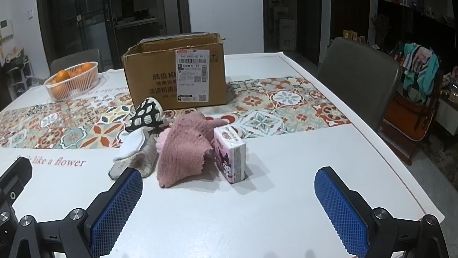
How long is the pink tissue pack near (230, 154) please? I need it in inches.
3.3 inches
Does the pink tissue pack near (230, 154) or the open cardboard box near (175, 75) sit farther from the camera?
the open cardboard box
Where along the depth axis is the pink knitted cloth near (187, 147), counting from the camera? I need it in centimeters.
28.5 centimeters
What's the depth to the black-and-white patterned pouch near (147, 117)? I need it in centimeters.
39.7 centimeters
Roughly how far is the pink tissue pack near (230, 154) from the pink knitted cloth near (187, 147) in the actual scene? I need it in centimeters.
6.3 centimeters
